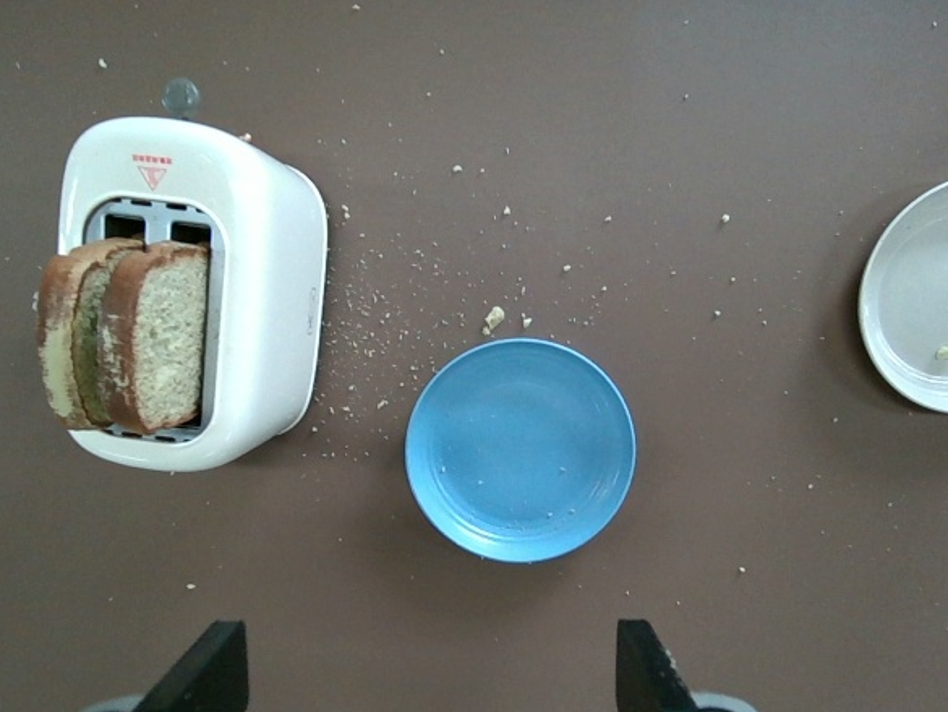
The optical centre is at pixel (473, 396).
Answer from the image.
quick one: x, y, z of the brown wholegrain bread slice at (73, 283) from the camera in cm? axes x right, y up, z backward.
Answer:
-20.9, 5.9, -32.5
